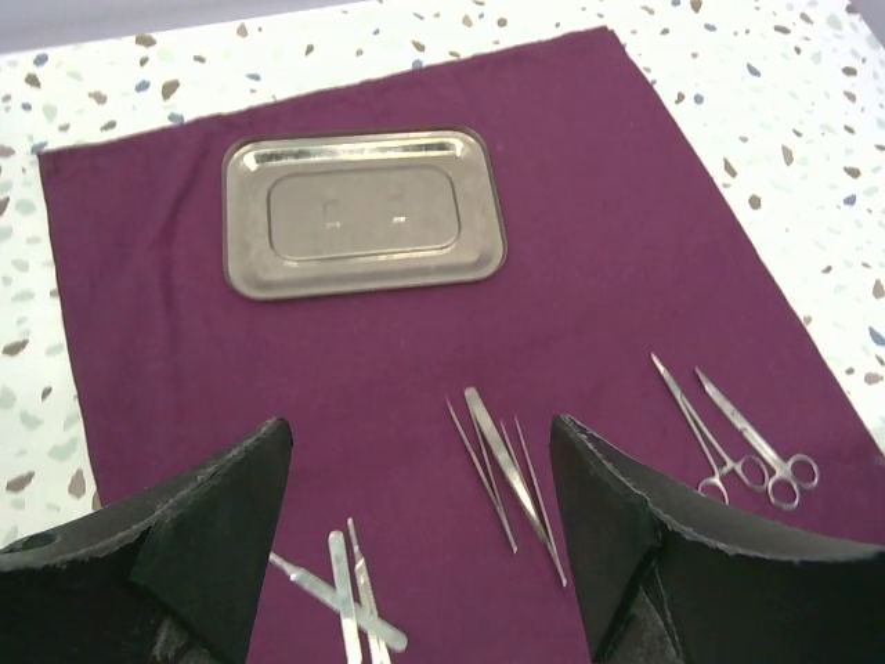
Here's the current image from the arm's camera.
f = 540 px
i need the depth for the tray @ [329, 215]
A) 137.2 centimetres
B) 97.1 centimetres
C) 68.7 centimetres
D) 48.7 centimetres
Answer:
D
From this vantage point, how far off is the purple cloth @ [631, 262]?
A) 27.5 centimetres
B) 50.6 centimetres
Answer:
B
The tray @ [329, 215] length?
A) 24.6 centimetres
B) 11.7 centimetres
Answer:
A
